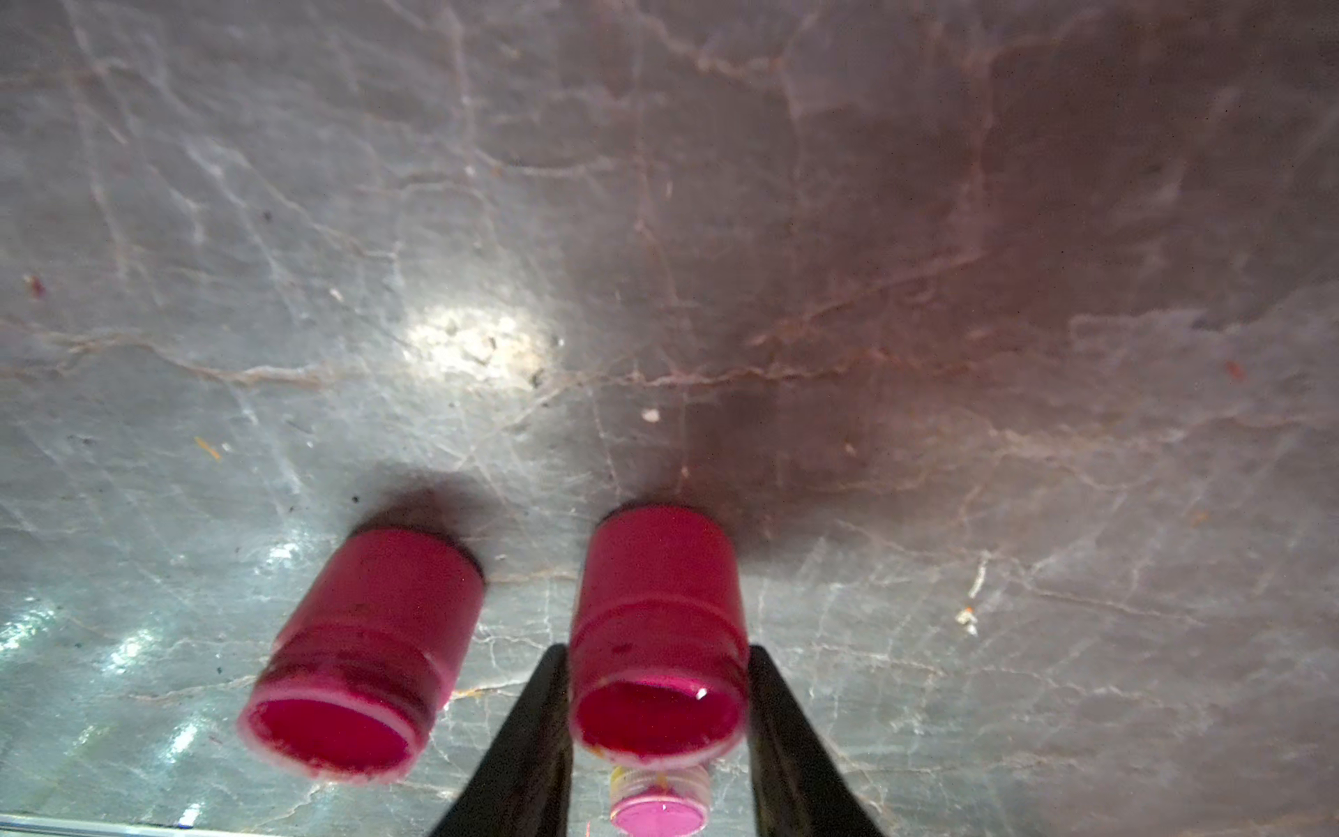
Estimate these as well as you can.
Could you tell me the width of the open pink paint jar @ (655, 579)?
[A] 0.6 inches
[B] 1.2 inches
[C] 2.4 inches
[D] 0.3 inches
B
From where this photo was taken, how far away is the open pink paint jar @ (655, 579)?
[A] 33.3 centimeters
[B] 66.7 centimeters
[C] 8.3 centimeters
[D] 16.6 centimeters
C
